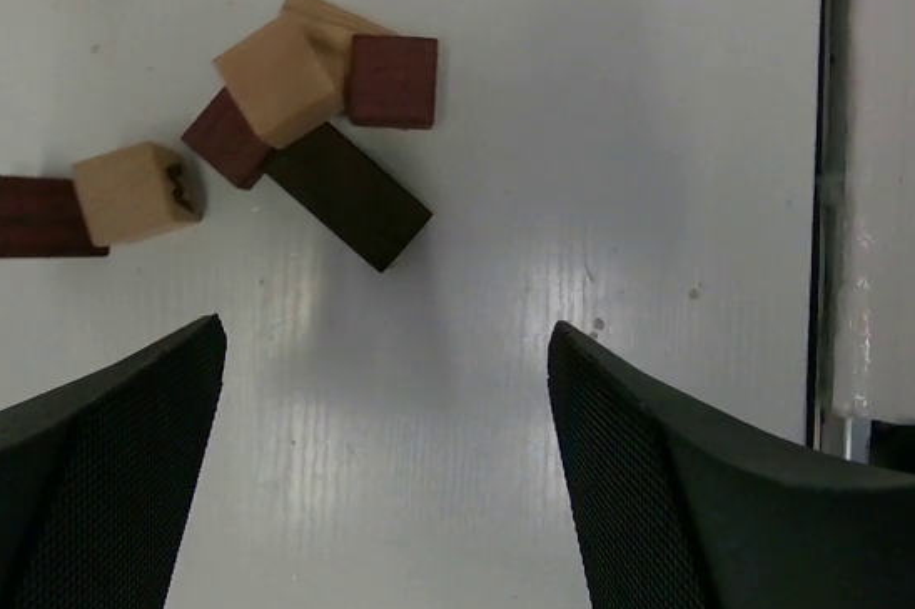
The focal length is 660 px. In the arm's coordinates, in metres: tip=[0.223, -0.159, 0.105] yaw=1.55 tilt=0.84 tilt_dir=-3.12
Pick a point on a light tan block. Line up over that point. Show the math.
Light tan block: pixel (134, 194)
Spot straight below the gripper: (405, 293)
Offset right in the image ≈ -0.091 m
Offset up in the image ≈ 0.035 m
Image right, in the arm's axes = (cos(yaw), sin(yaw)) = (cos(1.55), sin(1.55)) = (0.021, 1.000)
Image up, in the arm's axes = (-sin(yaw), cos(yaw)) = (-1.000, 0.021)
Move = offset right · image right + offset up · image up = -0.091 · (0.021, 1.000) + 0.035 · (-1.000, 0.021) = (-0.037, -0.090) m
Goal = tip + move = (0.223, -0.159) + (-0.037, -0.090) = (0.186, -0.249) m
Length of the move = √((-0.037)² + (-0.090)²) = 0.097 m
Lined up to begin with (within 0.02 m)? 0.097 ≥ 0.02, so no
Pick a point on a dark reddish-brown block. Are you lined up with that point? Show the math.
Dark reddish-brown block: pixel (394, 69)
Spot straight below the gripper: (405, 293)
Offset right in the image ≈ -0.004 m
Offset up in the image ≈ 0.078 m
Image right, in the arm's axes = (cos(yaw), sin(yaw)) = (cos(1.55), sin(1.55)) = (0.021, 1.000)
Image up, in the arm's axes = (-sin(yaw), cos(yaw)) = (-1.000, 0.021)
Move = offset right · image right + offset up · image up = -0.004 · (0.021, 1.000) + 0.078 · (-1.000, 0.021) = (-0.078, -0.002) m
Goal = tip + move = (0.223, -0.159) + (-0.078, -0.002) = (0.145, -0.161) m
Length of the move = √((-0.078)² + (-0.002)²) = 0.078 m
Lined up (within 0.02 m)? 0.078 ≥ 0.02, so no
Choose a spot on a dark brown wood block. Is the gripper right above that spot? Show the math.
Dark brown wood block: pixel (323, 171)
Spot straight below the gripper: (405, 293)
Offset right in the image ≈ -0.030 m
Offset up in the image ≈ 0.044 m
Image right, in the arm's axes = (cos(yaw), sin(yaw)) = (cos(1.55), sin(1.55)) = (0.021, 1.000)
Image up, in the arm's axes = (-sin(yaw), cos(yaw)) = (-1.000, 0.021)
Move = offset right · image right + offset up · image up = -0.030 · (0.021, 1.000) + 0.044 · (-1.000, 0.021) = (-0.045, -0.029) m
Goal = tip + move = (0.223, -0.159) + (-0.045, -0.029) = (0.178, -0.188) m
Length of the move = √((-0.045)² + (-0.029)²) = 0.054 m
Lined up (within 0.02 m)? 0.054 ≥ 0.02, so no
